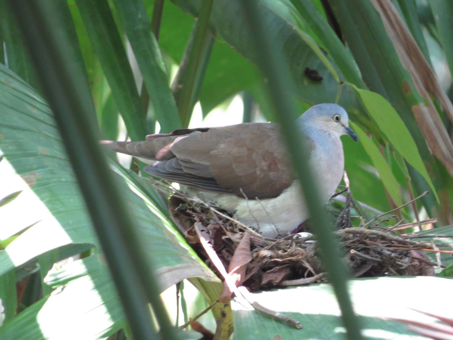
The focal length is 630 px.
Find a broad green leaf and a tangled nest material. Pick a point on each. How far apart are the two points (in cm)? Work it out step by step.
Broad green leaf: at (395, 130), depth ≈ 57.1 cm
Tangled nest material: at (296, 249), depth ≈ 55.7 cm
Difference in the image plane ≈ 14.1 cm
Depth difference = 57.1 - 55.7 = 1.4 cm
Distance = sqrt(difference in the image plane^2 + depth difference^2) = sqrt(14.1^2 + 1.4^2) = 14.2 cm
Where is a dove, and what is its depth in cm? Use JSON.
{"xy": [249, 165], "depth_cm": 65.4}
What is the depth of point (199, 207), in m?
0.649
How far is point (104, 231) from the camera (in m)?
0.286
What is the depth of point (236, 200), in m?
0.657
